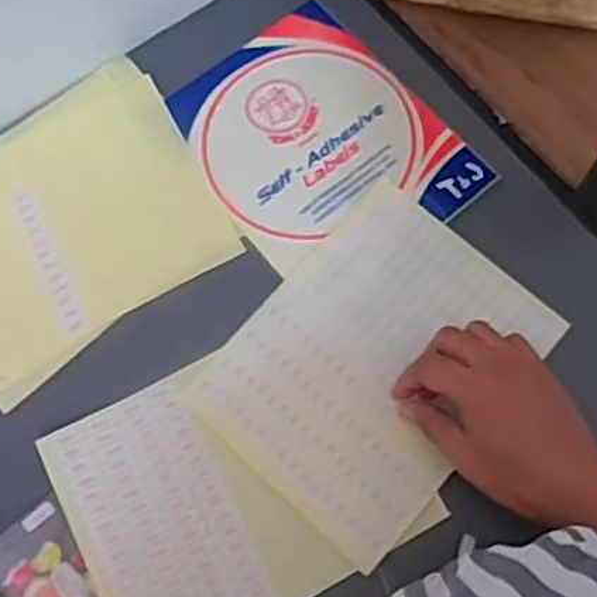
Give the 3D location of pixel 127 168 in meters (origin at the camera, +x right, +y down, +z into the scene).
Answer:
(-0.124, -0.094, 0.577)

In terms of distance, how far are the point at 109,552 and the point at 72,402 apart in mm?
100

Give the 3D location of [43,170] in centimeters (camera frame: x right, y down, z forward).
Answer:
(-18.6, -9.4, 57.9)

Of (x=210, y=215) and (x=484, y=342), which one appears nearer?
(x=484, y=342)

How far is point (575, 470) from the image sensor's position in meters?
0.44

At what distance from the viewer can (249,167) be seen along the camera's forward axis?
0.57m

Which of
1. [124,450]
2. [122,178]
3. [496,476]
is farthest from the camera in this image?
[122,178]

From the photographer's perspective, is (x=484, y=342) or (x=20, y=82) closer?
(x=484, y=342)

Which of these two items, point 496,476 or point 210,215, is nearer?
point 496,476

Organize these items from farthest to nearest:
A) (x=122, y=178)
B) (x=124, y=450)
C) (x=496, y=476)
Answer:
(x=122, y=178) → (x=124, y=450) → (x=496, y=476)

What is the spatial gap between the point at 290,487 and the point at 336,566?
5.4 cm

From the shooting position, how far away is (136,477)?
511mm

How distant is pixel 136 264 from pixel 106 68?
0.17m

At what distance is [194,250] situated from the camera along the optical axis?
55.3 cm

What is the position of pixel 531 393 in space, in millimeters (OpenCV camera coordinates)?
(136, 55, 467)

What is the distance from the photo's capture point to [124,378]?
1.768ft

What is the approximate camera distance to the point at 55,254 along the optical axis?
22.07 inches

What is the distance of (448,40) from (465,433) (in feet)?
1.07

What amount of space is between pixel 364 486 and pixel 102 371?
0.19 metres

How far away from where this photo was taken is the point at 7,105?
2.007 ft

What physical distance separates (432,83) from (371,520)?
12.31 inches

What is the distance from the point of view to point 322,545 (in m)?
0.49

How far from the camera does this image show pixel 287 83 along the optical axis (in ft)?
1.94
